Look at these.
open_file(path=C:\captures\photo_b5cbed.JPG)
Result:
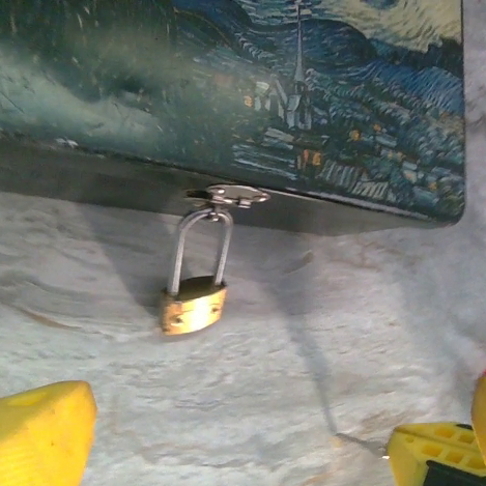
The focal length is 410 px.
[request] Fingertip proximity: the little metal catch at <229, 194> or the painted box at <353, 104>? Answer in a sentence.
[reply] Between the little metal catch at <229, 194> and the painted box at <353, 104>, the closer to the fingers is the little metal catch.
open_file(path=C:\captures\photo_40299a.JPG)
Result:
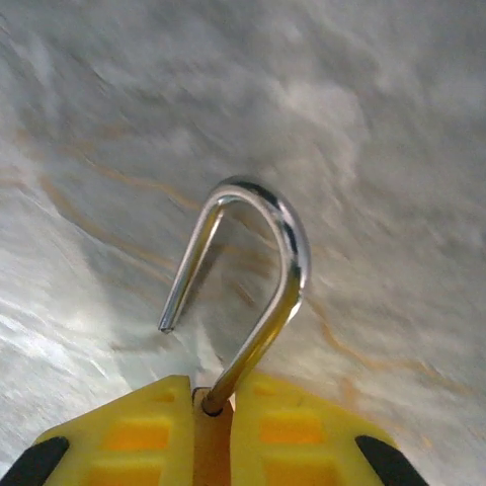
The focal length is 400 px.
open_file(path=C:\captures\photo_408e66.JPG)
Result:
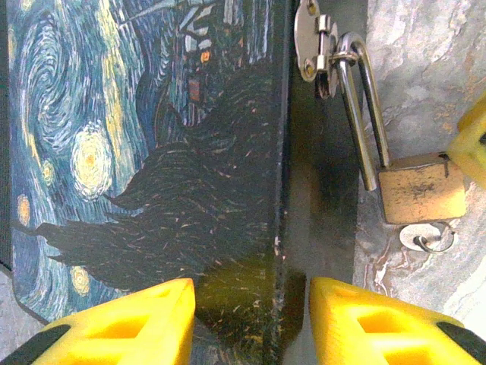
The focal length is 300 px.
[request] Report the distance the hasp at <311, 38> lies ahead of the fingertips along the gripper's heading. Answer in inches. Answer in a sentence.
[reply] Only counting the approach direction, the hasp at <311, 38> is forward of the fingertip plane by 0.7 in.
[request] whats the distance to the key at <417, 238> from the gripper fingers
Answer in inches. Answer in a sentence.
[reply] The key at <417, 238> sits 3.4 in from the gripper's fingertips.
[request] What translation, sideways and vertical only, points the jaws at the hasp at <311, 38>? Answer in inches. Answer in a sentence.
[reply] To face the hasp at <311, 38> head-on, the hand should translate 0.6 in to the right and 2.8 in up.
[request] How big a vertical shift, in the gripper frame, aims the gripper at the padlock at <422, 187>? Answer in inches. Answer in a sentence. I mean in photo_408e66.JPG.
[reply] In the eye-in-hand camera, the up/down gap between the gripper's aim and the padlock at <422, 187> is 0.8 in up.
